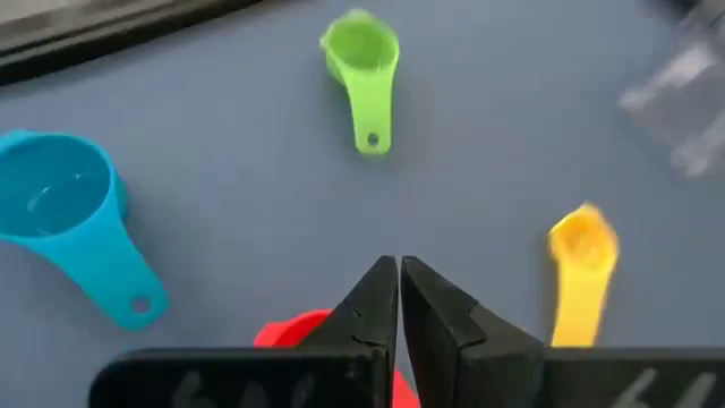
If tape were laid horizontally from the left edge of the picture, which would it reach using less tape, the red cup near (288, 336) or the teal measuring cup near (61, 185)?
the teal measuring cup
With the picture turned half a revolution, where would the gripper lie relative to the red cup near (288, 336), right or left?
left
